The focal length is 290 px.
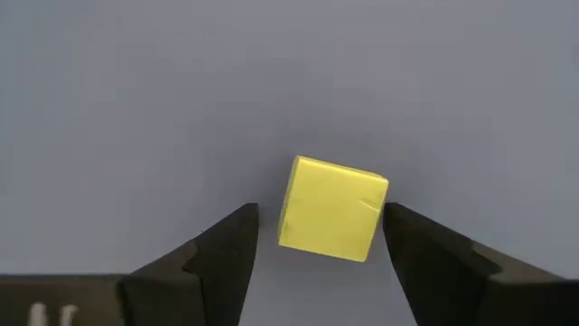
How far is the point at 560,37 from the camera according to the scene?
101 millimetres

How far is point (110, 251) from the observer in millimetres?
98

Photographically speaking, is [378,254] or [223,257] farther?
[378,254]

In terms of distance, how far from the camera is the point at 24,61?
88 millimetres

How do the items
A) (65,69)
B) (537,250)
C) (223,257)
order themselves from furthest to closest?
(537,250), (65,69), (223,257)

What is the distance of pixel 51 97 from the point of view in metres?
0.090

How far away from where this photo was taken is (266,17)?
0.093 m

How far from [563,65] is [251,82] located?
11.0cm

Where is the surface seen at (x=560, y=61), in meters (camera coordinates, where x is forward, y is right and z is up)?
(0.102, 0.095, 0.037)

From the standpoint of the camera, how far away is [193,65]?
0.304 ft

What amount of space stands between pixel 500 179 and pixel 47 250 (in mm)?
160

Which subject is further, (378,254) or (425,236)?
(378,254)

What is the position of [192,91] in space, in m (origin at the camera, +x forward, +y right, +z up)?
(0.094, -0.032, 0.024)

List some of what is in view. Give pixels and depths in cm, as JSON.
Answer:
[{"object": "yellow cube", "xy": [330, 208], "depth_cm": 8.8}]

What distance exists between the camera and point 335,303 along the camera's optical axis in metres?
0.107

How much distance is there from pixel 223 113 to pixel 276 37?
3.0cm

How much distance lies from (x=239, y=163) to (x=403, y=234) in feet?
0.187

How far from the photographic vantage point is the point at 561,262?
113 mm
